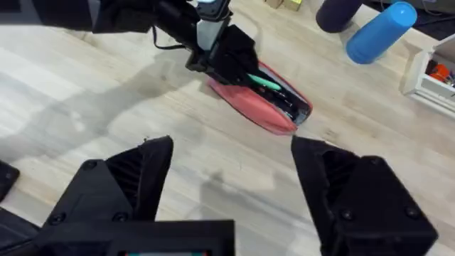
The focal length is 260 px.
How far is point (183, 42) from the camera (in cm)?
40.3
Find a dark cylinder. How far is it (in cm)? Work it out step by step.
Location: (337, 11)
Endpoints: (316, 16), (352, 16)
Span in pixels = 352 − 316 = 36 px
True span ≈ 8.1 cm
Distance from the camera = focal length × true span ÷ span in pixels = 260 × 8.1 ÷ 36 = 58.5 cm
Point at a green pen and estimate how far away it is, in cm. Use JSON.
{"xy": [259, 80], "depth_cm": 47.8}
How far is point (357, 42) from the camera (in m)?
0.576
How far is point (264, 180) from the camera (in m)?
0.540
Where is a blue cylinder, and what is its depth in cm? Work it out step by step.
Location: (384, 29)
Endpoints: (371, 21), (392, 43)
Span in pixels = √((392 − 371)² + (43 − 21)²) = 30 px
True span ≈ 6.2 cm
Distance from the camera = focal length × true span ÷ span in pixels = 260 × 6.2 ÷ 30 = 53.7 cm
